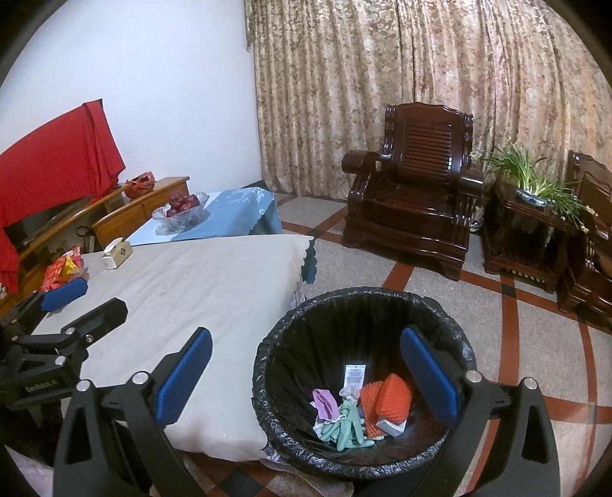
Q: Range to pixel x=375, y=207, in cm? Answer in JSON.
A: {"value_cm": 131.3}
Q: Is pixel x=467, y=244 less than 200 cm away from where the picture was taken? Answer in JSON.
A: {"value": true}
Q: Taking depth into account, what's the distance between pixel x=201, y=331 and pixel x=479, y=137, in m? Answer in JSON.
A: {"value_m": 2.057}
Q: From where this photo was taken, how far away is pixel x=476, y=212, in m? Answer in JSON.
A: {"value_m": 1.506}
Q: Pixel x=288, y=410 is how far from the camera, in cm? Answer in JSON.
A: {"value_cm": 30.0}
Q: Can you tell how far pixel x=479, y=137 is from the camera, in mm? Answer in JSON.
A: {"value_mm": 1259}
